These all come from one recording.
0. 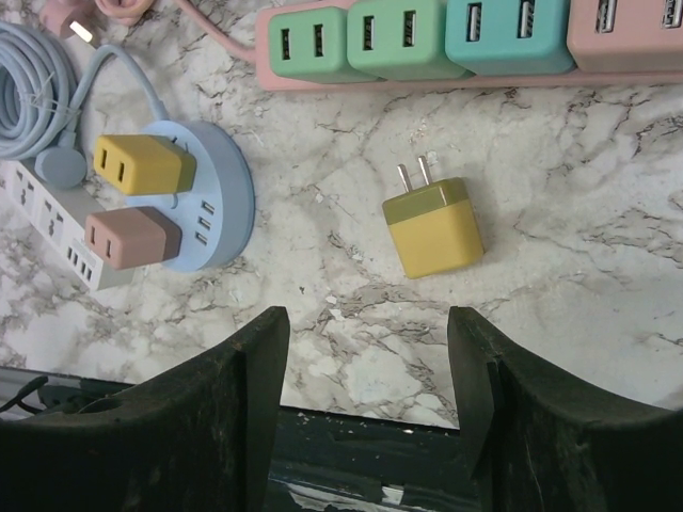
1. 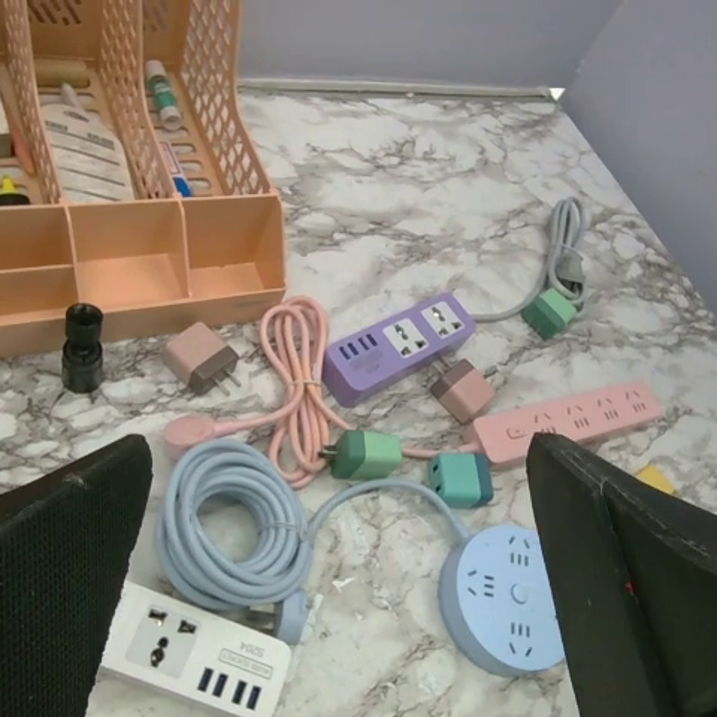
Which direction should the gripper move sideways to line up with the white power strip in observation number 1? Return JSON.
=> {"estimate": "left"}
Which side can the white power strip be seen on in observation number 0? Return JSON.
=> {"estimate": "left"}
